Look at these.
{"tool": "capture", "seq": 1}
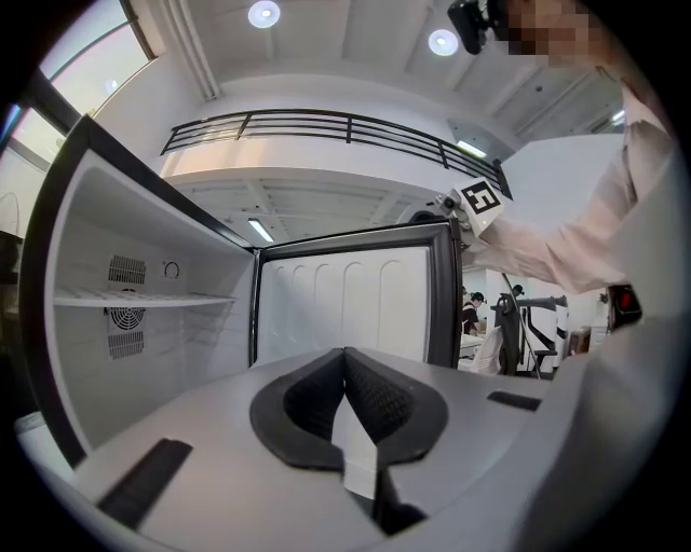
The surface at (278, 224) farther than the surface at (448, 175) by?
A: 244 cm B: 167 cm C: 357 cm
B
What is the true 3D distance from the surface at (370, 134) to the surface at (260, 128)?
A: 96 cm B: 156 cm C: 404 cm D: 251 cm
B
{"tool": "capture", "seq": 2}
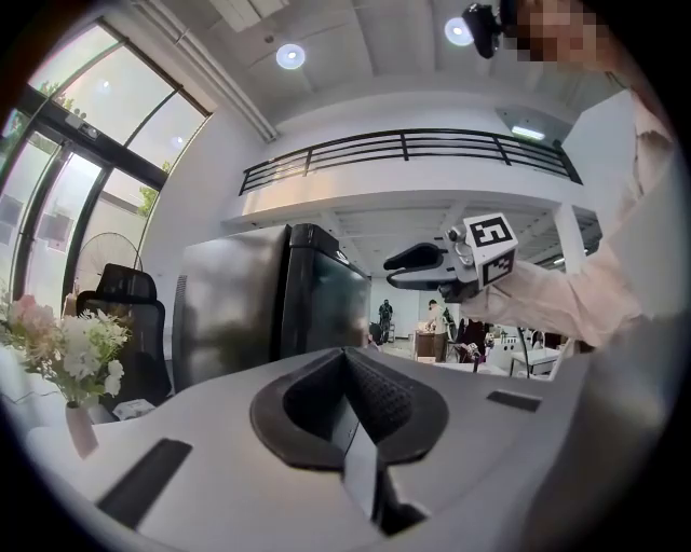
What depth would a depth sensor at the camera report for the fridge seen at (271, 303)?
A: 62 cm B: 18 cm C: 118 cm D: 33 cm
B
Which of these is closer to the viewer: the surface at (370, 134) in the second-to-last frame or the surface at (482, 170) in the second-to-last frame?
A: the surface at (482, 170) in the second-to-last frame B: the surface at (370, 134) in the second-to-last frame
B
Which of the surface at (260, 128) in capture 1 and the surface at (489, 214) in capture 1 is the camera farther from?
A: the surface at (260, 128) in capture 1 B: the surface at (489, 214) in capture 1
A
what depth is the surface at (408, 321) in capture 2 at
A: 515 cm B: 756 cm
A
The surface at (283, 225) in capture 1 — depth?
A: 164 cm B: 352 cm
B
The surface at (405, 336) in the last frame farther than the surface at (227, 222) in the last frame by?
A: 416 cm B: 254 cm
B
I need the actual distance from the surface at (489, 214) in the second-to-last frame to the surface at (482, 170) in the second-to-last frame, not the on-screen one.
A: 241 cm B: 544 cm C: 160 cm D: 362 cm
D
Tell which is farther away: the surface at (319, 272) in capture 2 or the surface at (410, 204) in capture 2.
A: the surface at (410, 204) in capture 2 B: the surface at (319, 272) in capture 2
A
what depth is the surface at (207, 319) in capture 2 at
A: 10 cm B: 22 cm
B
